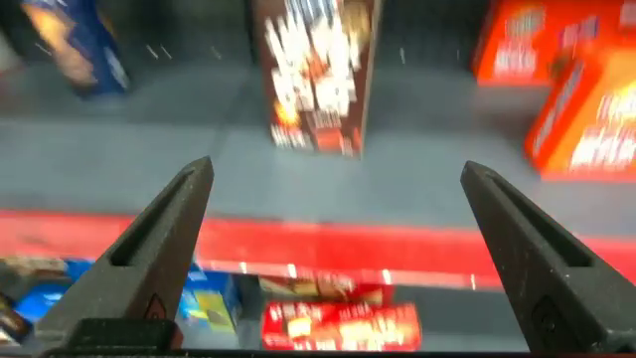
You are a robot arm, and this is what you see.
<question>I need to know: is the point at x=597, y=197 over 50 cm from the camera? Answer yes or no.</question>
<answer>no</answer>
<question>Say the depth of the point at x=607, y=322. Use centimetres. A rough figure will do.</question>
<answer>6</answer>
<question>what depth is the point at x=373, y=243 at
Use centimetres. A rough figure will do.</question>
<answer>26</answer>
